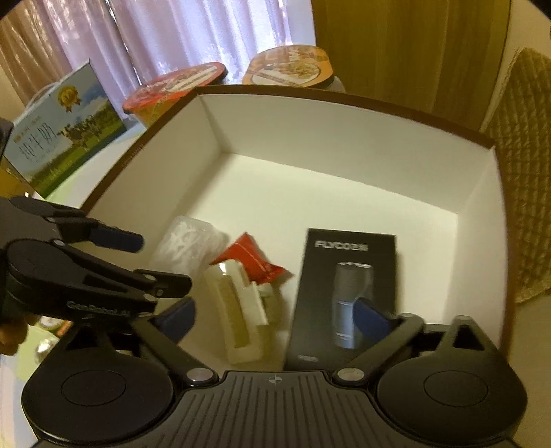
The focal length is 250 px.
At what distance from the camera does the cream holder at pixel (240, 310) appear? -> 20.3cm
At what distance from the camera does pixel (320, 344) appear? -> 17.0cm
At what distance from the camera does pixel (154, 116) appear? -> 36.9cm
At what distance from the camera does pixel (182, 262) appear? -> 25.1cm
